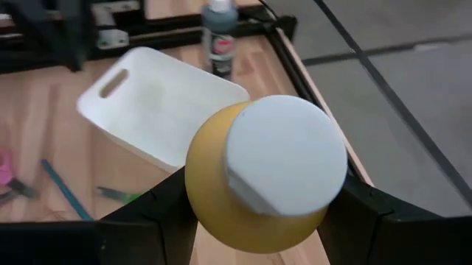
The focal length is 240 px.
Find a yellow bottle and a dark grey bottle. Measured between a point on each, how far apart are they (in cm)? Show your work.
Yellow bottle: at (266, 165), depth ≈ 5.4 cm
Dark grey bottle: at (218, 12), depth ≈ 32.6 cm
Gap across the image ≈ 17.4 cm
Depth gap = 32.6 − 5.4 = 27.2 cm
Distance = √(gap across the image² + depth gap²) = √(17.4² + 27.2²) = 32.3 cm
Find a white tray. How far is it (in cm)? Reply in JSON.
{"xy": [151, 114], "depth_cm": 39.8}
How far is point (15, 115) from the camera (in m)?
0.384
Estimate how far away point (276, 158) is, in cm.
5.4
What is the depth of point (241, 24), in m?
0.507
